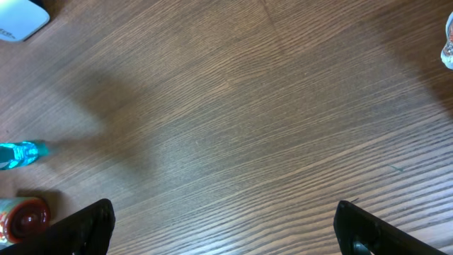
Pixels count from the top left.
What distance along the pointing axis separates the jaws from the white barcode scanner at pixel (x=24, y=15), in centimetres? Approx. 28.3 cm
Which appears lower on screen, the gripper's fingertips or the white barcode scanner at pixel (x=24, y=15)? The gripper's fingertips
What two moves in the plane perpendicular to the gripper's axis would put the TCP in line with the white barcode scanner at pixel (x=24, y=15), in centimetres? 28.3 cm to the left / 8.1 cm up
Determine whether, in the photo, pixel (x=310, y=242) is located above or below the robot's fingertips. Below
